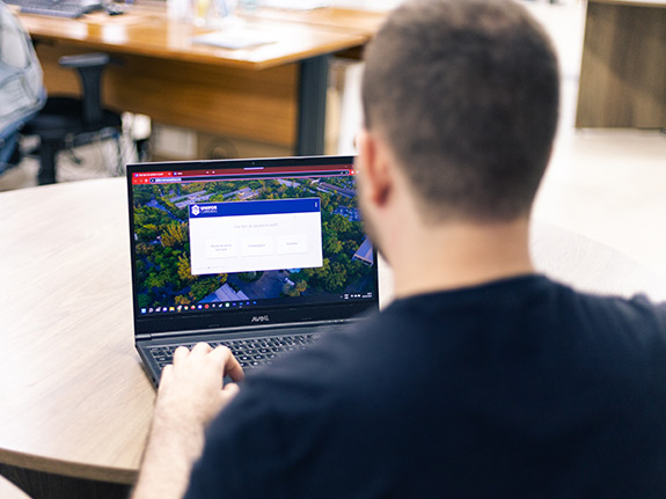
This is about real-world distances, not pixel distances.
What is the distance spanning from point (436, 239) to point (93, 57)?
299 cm

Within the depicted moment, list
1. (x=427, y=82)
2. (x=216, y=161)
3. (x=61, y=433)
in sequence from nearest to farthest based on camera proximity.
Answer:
(x=427, y=82)
(x=61, y=433)
(x=216, y=161)

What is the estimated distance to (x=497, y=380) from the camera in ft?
2.23

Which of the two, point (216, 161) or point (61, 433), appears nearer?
point (61, 433)

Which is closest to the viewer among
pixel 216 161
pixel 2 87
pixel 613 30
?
pixel 216 161

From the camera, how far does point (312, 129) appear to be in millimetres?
3769

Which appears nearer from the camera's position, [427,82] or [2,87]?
[427,82]

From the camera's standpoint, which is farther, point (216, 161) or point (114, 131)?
point (114, 131)

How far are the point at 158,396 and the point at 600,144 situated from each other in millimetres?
4787

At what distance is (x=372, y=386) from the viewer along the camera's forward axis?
0.67 m

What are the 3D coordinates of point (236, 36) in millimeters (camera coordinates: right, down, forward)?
(-361, -800, 3511)

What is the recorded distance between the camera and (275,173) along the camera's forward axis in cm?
137

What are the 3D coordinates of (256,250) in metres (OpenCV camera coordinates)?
(-0.11, 0.00, 1.36)

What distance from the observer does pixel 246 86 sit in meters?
3.84

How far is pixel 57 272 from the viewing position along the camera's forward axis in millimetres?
1533

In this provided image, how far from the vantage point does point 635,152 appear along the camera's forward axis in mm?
5324

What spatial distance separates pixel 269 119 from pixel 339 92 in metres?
0.60

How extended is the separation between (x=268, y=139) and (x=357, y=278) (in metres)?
2.49

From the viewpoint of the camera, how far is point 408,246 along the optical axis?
732 mm

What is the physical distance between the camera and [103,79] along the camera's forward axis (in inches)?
164

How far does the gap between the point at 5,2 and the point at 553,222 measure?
2.61 m

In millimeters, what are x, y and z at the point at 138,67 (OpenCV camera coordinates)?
(-852, -796, 4074)

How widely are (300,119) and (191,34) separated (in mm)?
545
